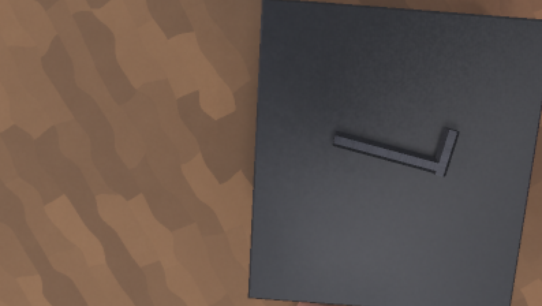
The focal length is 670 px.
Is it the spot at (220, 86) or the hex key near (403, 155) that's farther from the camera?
the spot at (220, 86)
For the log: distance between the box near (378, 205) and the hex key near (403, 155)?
0.8 inches
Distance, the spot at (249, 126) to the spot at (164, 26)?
2.3 inches
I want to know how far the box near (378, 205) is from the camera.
9.4 inches
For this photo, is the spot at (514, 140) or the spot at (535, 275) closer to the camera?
the spot at (514, 140)
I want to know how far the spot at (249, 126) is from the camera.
12.6 inches
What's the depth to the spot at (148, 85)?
12.7 inches
